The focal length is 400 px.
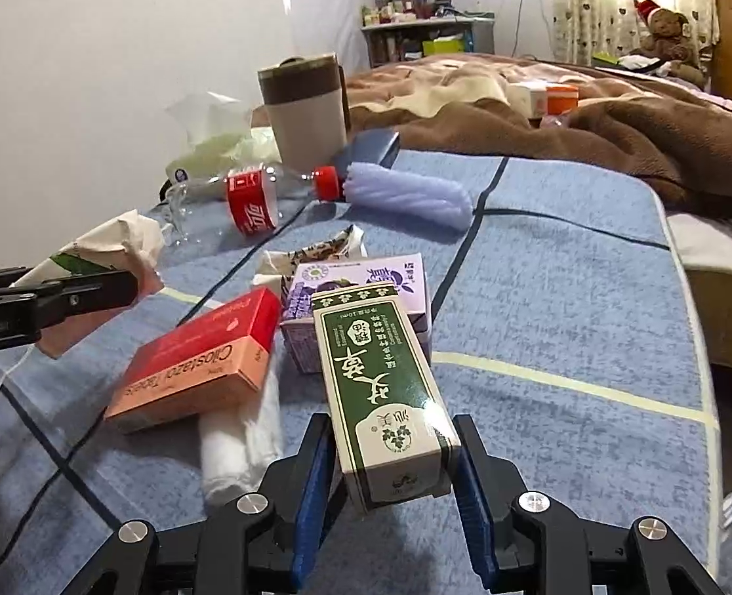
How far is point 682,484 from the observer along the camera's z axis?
0.12 metres

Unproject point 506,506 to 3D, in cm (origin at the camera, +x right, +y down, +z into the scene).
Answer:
(2.9, 4.3, 7.2)

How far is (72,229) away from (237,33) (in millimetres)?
1041

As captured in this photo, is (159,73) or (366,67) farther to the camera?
(366,67)

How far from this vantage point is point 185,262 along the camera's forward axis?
32.9 centimetres

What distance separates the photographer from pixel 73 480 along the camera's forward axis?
0.17 m

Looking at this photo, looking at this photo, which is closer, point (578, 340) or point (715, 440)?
point (715, 440)

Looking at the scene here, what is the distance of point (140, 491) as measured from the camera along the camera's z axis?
0.16 meters

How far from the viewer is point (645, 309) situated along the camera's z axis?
0.649 ft

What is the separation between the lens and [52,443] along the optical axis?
19.0 cm

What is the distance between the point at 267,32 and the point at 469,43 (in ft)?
3.69

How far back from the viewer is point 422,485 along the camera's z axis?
0.318 ft

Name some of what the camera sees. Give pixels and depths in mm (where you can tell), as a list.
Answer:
- white tissue wad [241, 443]: 156 mm
- purple carton [399, 275]
- patterned wrapper [324, 249]: 252 mm
- empty cola bottle [251, 199]: 317 mm

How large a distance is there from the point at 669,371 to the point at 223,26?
1812mm

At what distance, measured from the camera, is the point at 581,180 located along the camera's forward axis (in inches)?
13.27

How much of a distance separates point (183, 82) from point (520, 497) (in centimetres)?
165.6

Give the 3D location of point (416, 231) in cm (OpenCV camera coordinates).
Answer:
(3.8, -5.0, 30.3)

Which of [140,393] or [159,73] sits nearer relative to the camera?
[140,393]
